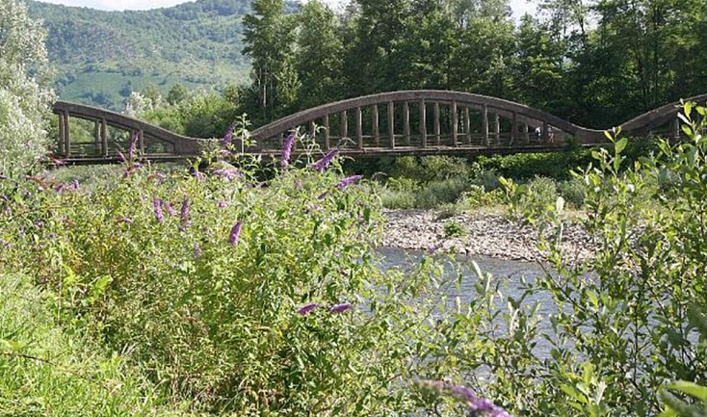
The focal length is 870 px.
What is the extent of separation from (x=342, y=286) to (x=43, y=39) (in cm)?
2509

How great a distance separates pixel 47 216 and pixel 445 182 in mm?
26191

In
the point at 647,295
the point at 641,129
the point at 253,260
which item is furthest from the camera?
the point at 641,129

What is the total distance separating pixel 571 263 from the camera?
11.1 feet

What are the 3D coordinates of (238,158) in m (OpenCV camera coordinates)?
(-0.76, -0.33, 5.77)

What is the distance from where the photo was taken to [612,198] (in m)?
3.35

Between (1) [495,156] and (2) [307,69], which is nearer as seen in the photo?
(1) [495,156]

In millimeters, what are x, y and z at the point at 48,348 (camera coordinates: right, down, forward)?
(-1239, 568, 3545)

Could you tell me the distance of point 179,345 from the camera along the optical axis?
14.4 ft

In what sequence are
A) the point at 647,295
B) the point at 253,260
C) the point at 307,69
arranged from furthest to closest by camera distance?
1. the point at 307,69
2. the point at 253,260
3. the point at 647,295

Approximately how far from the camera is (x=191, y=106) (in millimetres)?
56017

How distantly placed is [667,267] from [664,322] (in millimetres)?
504

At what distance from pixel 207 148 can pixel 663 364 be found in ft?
13.7

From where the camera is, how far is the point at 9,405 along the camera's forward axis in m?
3.10

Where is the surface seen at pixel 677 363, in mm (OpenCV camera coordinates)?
(985, 471, 2646)

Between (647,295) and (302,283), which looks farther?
(302,283)

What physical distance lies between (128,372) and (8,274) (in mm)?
1380

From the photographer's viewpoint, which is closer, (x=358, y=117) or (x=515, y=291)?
(x=515, y=291)

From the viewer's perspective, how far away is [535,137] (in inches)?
1488

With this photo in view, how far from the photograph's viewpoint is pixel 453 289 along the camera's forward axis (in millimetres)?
12097

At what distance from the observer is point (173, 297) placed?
4.52 metres

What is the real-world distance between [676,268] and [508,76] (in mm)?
38277

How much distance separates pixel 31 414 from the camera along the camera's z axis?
313 centimetres
